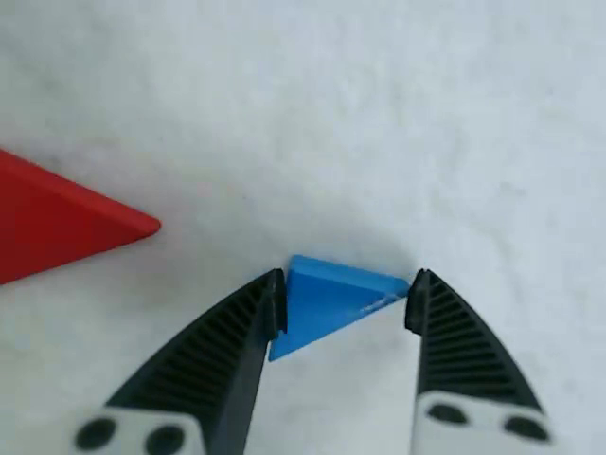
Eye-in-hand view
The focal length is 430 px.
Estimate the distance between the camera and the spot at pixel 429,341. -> about 9.5 centimetres
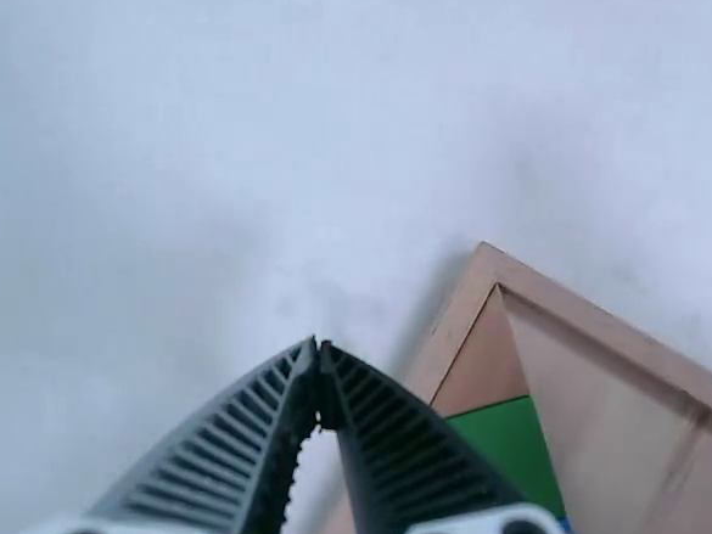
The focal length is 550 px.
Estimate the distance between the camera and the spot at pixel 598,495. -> about 17.3 centimetres
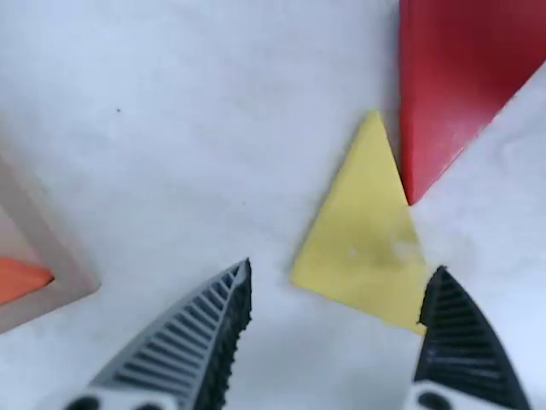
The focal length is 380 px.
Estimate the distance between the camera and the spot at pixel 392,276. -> about 15.2 centimetres
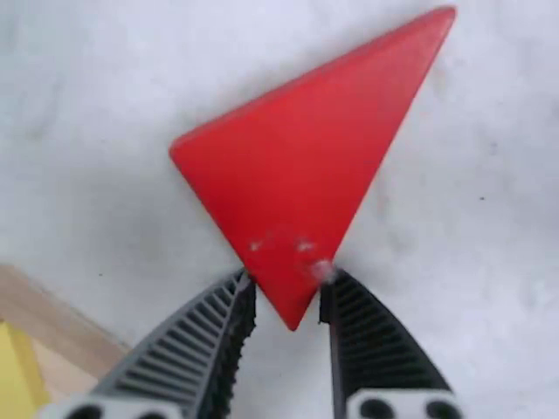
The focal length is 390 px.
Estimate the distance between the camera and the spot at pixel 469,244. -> about 11.4 centimetres
